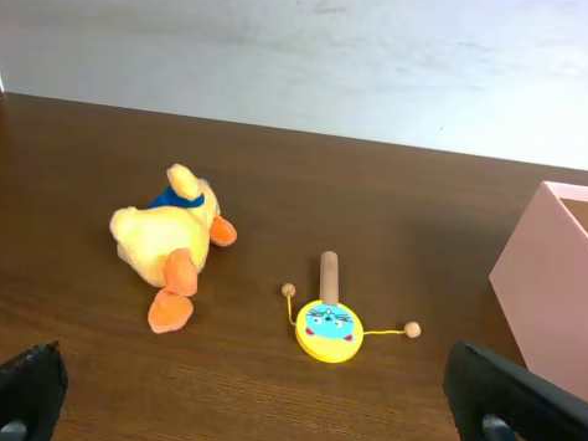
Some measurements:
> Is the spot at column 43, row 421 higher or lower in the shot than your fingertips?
The spot at column 43, row 421 is lower in the shot.
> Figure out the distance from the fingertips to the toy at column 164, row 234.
0.222m in a straight line.
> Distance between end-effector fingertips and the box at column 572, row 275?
The box at column 572, row 275 is 0.265m away.
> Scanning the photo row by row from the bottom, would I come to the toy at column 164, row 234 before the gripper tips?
No.
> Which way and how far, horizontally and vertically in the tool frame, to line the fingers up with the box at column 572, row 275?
The sideways and vertical offset from the gripper's axis to the box at column 572, row 275 is 0.206m to the right and 0.075m down.
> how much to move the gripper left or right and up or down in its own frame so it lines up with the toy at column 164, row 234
Move the gripper 0.071m to the left and 0.071m down.
